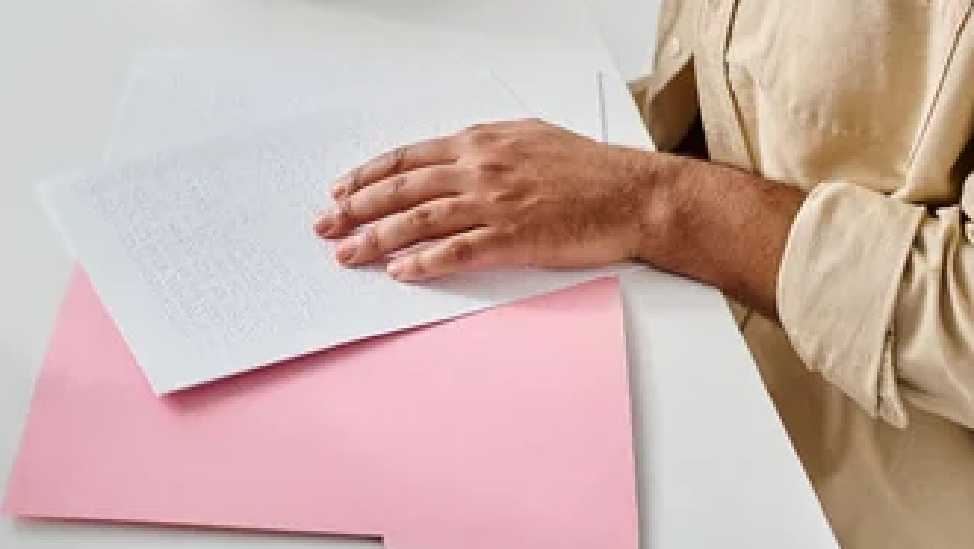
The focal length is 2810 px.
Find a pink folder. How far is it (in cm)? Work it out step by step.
Position in the image: (358, 441)
Endpoints: (22, 441), (630, 441)
Apparent size = 630 - 22 = 608 px
Physical size ~ 27.6 cm
Distance = focal length * physical size / apparent size = 2810 * 27.6 / 608 = 127.6 cm
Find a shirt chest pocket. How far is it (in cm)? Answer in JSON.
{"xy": [848, 57], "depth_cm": 141.9}
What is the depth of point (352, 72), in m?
1.51
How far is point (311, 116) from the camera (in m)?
1.47
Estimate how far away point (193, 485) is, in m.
1.25
